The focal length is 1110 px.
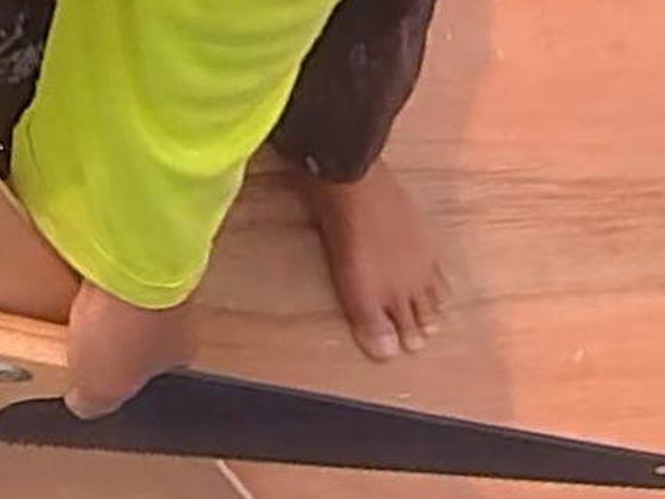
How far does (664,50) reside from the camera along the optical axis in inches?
41.24

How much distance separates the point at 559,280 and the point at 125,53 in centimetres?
63.1

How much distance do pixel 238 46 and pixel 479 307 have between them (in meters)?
0.596

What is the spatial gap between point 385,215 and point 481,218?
9.3 centimetres

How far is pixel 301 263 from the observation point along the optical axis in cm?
91.0

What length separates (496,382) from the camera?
882mm

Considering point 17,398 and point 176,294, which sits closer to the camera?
point 176,294

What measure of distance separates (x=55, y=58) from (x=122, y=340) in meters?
0.125

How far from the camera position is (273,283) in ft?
2.961

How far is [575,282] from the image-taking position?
3.046 feet

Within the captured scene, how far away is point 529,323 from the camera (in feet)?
2.976

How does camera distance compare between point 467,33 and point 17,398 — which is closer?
point 17,398

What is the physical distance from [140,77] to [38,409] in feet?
0.835

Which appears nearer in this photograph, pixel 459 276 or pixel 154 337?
pixel 154 337

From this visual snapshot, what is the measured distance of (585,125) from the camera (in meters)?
0.997

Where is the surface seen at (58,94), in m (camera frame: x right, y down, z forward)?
(-0.100, -0.057, 0.404)

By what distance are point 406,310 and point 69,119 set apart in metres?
0.516

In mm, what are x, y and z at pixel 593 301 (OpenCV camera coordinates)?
(212, 43, 923)

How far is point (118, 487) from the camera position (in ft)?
2.331

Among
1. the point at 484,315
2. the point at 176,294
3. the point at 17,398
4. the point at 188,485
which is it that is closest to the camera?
the point at 176,294

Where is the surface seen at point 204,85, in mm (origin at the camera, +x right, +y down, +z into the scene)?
(-41, -52, 356)

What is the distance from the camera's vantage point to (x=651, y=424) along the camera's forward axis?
873 millimetres

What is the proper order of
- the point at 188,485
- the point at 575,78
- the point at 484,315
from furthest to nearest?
the point at 575,78
the point at 484,315
the point at 188,485
